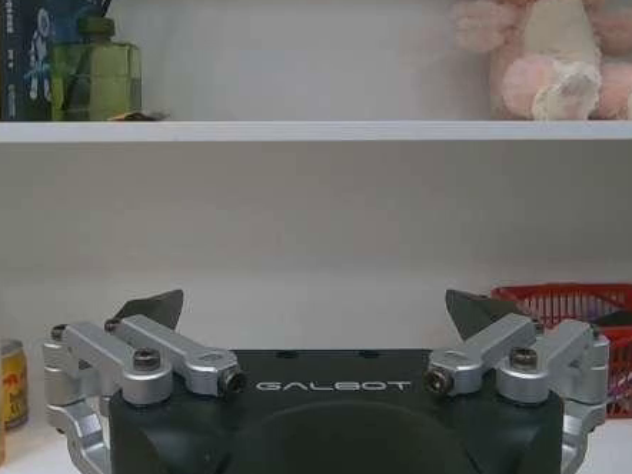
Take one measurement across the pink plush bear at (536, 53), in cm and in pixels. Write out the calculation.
True span ≈ 18.7 cm
Edges: (491, 89), (605, 1)
Span in pixels = √((605 − 491)² + (89 − 1)²) = 144 px
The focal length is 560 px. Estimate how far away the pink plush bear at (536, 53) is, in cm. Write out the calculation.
Depth = focal length × true span / span in pixels = 560 × 18.7 / 144 = 72.7 cm
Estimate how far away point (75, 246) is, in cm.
76.1
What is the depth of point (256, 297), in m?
0.783
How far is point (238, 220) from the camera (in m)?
0.774
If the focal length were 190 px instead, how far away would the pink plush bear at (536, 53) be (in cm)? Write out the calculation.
Depth = focal length × true span / span in pixels = 190 × 18.7 / 144 = 24.7 cm
